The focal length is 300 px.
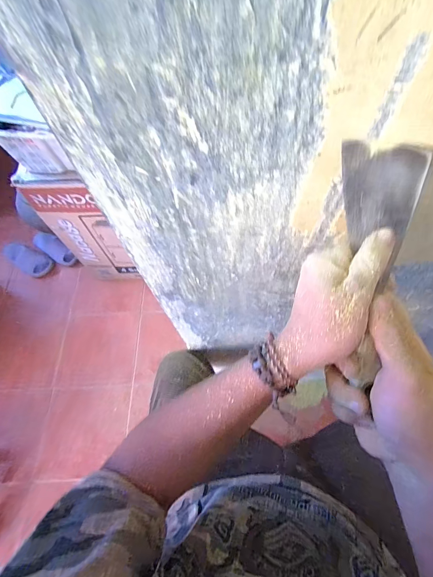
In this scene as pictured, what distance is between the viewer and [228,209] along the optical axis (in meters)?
0.27

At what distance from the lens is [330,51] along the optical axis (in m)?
0.16

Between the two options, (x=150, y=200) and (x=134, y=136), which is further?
(x=150, y=200)

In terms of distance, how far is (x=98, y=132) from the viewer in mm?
205

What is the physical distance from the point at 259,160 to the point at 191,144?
0.167ft

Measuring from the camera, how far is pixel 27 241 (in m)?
1.59

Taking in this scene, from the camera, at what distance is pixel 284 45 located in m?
0.16

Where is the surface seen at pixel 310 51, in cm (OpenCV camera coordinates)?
(5.2, -12.9, 15.7)

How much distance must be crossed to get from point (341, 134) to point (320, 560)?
15.22 inches

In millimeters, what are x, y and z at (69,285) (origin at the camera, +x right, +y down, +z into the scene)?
(-651, -13, 1421)

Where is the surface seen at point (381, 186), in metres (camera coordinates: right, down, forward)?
(0.123, -0.076, 0.207)

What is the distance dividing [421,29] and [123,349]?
4.177 feet

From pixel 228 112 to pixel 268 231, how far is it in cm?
12.7

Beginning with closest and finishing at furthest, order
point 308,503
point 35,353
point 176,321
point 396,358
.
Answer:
point 396,358
point 308,503
point 176,321
point 35,353

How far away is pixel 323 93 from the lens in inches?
6.92

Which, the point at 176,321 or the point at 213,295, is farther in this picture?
the point at 176,321

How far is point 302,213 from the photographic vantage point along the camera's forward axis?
27.2 cm

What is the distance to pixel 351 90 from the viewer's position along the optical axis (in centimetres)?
17.3

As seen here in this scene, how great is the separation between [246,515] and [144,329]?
0.98 m

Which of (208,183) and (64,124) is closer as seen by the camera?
(64,124)

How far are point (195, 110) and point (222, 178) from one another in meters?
0.06

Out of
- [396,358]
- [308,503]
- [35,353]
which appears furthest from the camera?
[35,353]

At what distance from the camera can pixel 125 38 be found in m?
0.16
